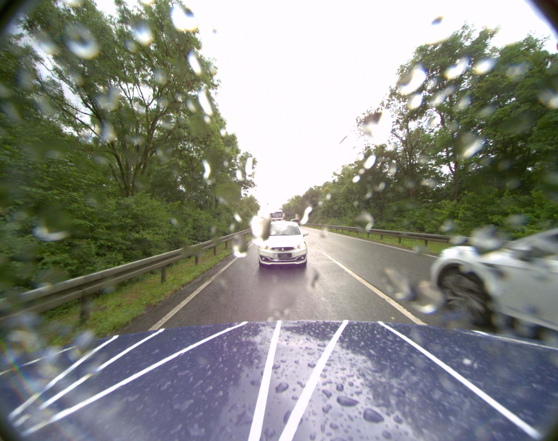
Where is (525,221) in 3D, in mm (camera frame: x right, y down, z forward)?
(9574, -42, 7643)

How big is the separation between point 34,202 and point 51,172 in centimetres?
162

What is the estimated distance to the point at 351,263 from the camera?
289 inches

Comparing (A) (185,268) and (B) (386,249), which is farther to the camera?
(B) (386,249)

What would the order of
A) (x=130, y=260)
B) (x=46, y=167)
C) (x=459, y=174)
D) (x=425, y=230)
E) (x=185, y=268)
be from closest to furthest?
(x=46, y=167) → (x=130, y=260) → (x=185, y=268) → (x=459, y=174) → (x=425, y=230)

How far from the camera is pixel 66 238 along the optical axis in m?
4.83

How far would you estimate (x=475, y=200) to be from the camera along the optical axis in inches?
361

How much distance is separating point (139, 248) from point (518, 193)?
17118 millimetres

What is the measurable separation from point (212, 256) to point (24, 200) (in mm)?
6034

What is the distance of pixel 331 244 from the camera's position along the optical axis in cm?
1269

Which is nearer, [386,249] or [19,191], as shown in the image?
[19,191]

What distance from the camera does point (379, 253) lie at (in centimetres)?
927

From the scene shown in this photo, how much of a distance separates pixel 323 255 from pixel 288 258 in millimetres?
3656

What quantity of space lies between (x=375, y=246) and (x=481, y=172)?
6063mm

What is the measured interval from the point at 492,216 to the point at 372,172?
13202mm

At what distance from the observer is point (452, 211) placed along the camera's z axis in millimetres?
11441

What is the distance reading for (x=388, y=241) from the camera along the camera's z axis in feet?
45.4

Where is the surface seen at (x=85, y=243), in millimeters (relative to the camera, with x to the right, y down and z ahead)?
(-5041, 548, 5072)

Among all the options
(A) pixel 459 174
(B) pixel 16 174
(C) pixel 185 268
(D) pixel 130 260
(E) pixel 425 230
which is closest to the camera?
(B) pixel 16 174

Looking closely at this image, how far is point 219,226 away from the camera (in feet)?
46.8

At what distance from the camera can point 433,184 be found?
1917cm

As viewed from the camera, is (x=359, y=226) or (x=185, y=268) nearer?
(x=185, y=268)

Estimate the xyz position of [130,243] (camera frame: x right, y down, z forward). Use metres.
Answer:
(-4.61, 0.64, 6.04)
